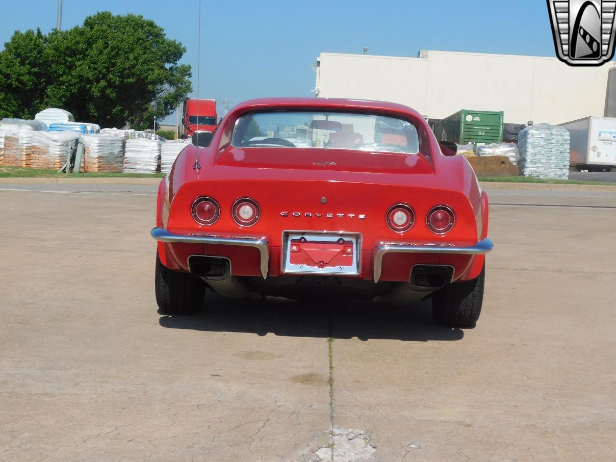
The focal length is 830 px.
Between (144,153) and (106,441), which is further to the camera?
(144,153)

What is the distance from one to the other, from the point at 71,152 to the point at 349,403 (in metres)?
17.4

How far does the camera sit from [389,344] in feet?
14.5

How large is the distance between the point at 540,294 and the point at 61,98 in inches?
1705

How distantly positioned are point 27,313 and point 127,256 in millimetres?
2220

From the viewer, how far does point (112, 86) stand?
47354 millimetres

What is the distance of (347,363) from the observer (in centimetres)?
401

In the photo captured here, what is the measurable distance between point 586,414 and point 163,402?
1.71 m

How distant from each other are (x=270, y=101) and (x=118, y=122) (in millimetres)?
46420

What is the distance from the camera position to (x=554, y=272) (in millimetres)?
6795

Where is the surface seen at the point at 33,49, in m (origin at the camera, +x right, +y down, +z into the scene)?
(-15.11, -10.02, 45.59)

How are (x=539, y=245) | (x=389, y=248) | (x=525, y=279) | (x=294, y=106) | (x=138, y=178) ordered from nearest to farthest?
(x=389, y=248) < (x=294, y=106) < (x=525, y=279) < (x=539, y=245) < (x=138, y=178)

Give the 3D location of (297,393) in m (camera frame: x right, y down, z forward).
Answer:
(-0.04, 0.69, 3.51)

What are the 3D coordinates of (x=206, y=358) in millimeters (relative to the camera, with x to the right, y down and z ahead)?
(-498, 623, 4051)

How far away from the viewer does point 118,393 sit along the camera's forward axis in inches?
136

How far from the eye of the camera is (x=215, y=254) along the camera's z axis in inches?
162

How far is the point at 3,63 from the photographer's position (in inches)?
1765

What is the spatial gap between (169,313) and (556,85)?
2122 inches

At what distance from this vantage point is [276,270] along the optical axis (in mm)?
4112

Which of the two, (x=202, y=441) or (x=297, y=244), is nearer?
(x=202, y=441)

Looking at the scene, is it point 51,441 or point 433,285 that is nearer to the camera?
point 51,441

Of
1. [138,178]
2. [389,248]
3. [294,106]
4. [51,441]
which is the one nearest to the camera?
[51,441]

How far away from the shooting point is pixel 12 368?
3786 millimetres
